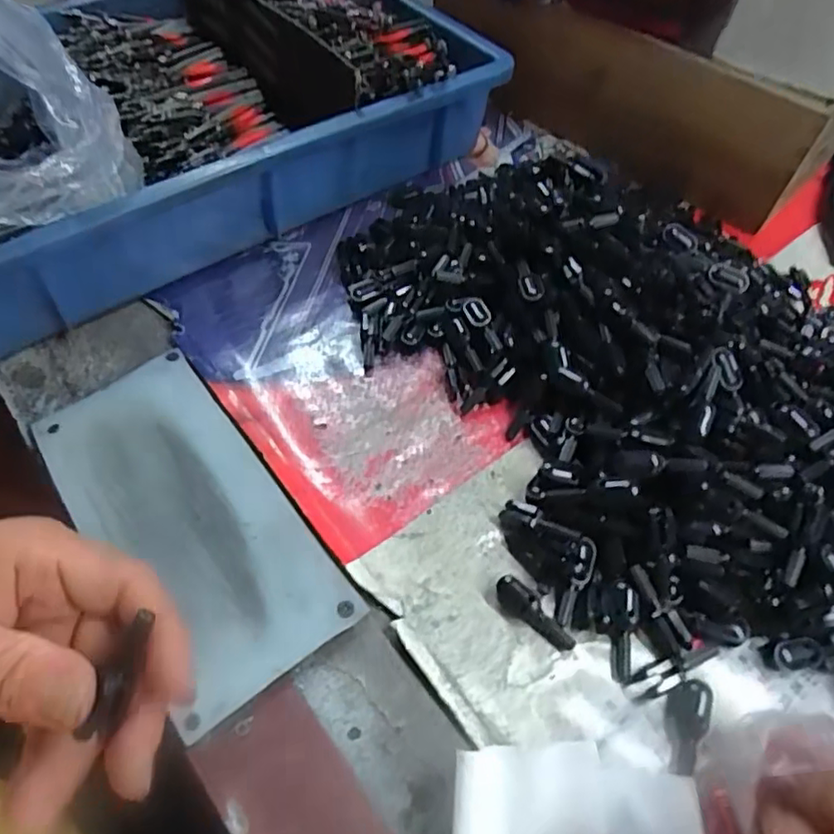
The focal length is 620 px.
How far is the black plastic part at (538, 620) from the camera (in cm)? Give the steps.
Opposite edges: (496, 583), (574, 647)
Actual size ≈ 4.8 cm
Size in the image = √((574 − 496)² + (647 − 583)²) = 101 px
Depth = focal length × actual size ÷ size in the image = 620 × 4.8 ÷ 101 = 29.5 cm
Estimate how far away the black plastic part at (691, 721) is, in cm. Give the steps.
Opposite edges: (692, 678), (680, 775)
Actual size ≈ 4.2 cm
Size in the image = √((692 − 680)² + (775 − 678)²) = 98 px
Depth = focal length × actual size ÷ size in the image = 620 × 4.2 ÷ 98 = 26.6 cm
